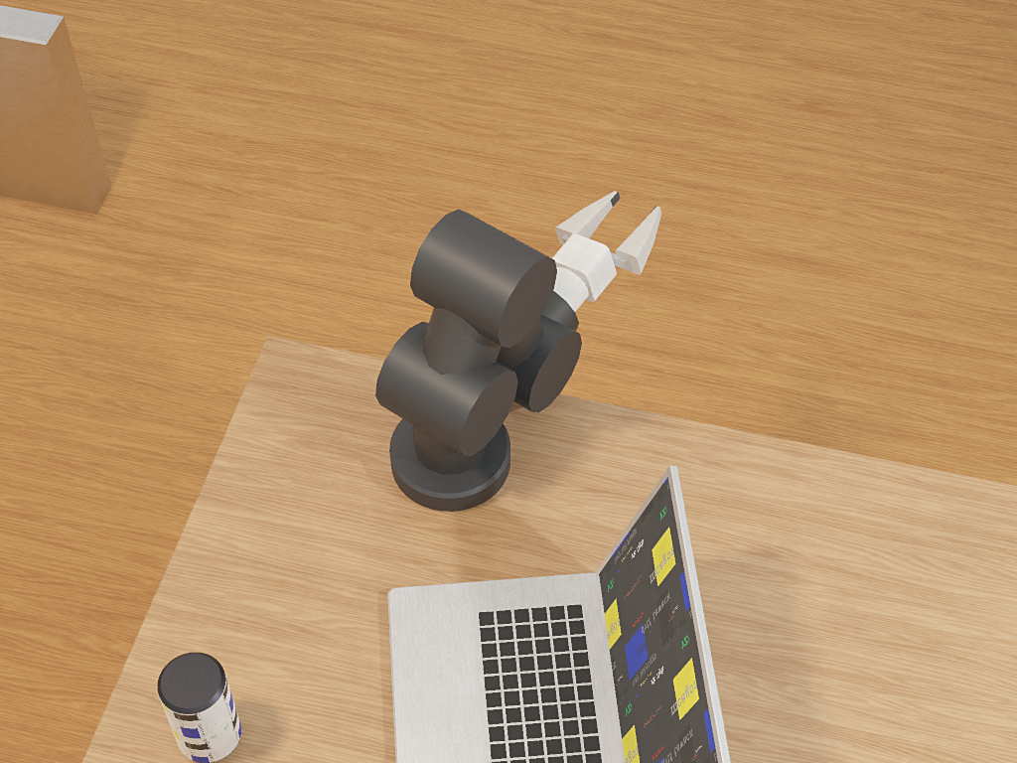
Question: What's the depth of the point at (615, 131) in this frame? A rough figure will do.
Answer: about 3.1 m

Question: Given the point at (737, 138) and the can near (200, 706), return the one closer to the camera.
Answer: the can near (200, 706)

Question: What's the distance from my viewpoint to the point at (480, 745)? A rough figure will do.
Answer: about 1.6 m

Question: What distance separates the point at (572, 328) from the camera? A rough figure will do.
Answer: about 1.9 m

Question: how far away is the can near (200, 706) from the point at (17, 368)
A rough figure will do.
Answer: about 1.3 m

